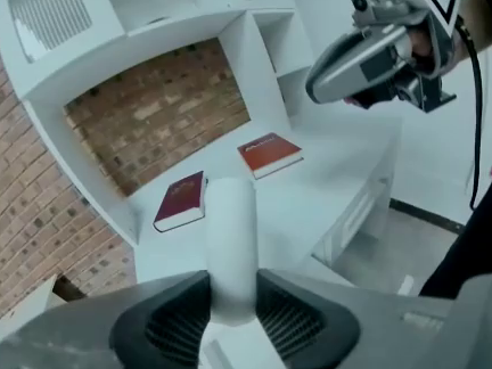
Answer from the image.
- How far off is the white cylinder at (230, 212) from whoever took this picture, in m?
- 0.101 metres
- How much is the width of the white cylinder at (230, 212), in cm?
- 3.1 centimetres
